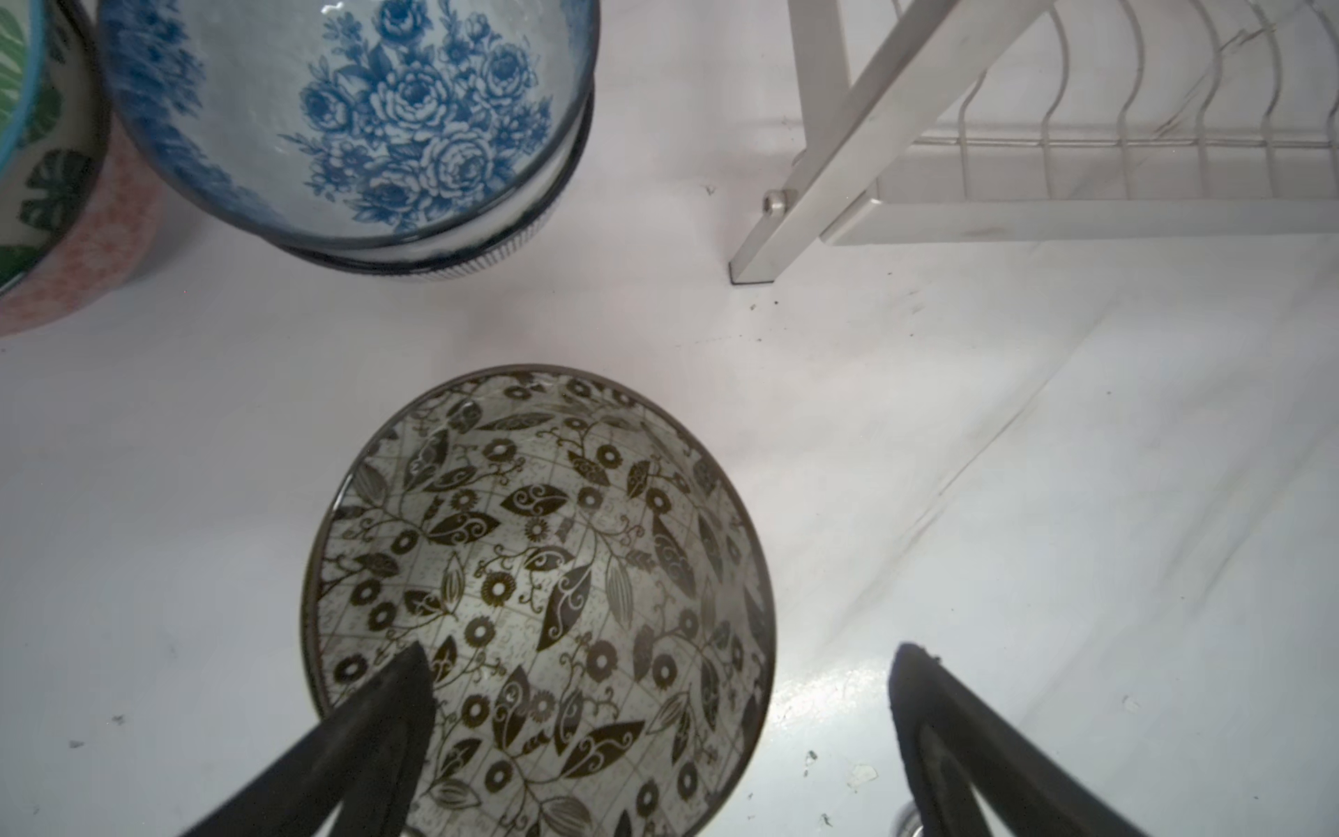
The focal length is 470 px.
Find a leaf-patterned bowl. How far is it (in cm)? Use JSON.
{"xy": [537, 536], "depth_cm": 15.7}
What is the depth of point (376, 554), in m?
0.13
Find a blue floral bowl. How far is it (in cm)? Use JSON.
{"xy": [346, 123], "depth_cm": 15.3}
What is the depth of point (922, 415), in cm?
21.1
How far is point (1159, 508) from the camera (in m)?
0.23
